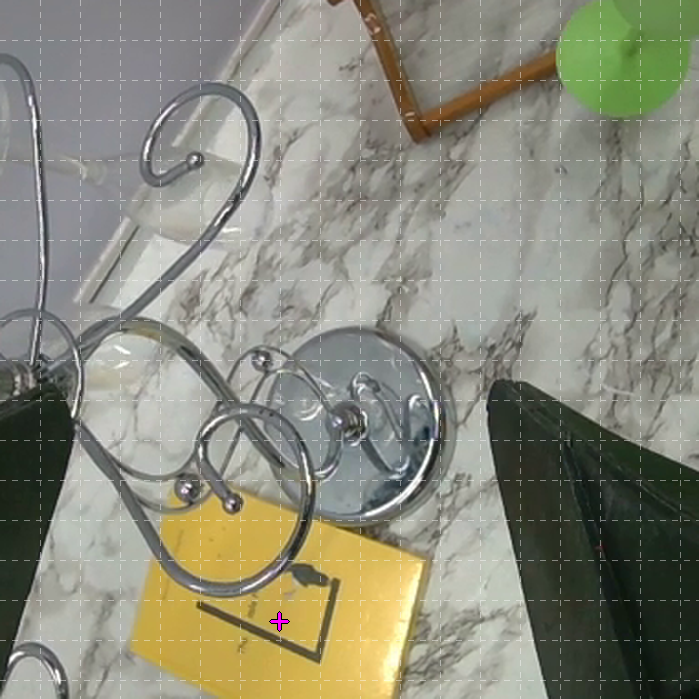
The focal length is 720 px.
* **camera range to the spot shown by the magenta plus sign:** 52.1 centimetres
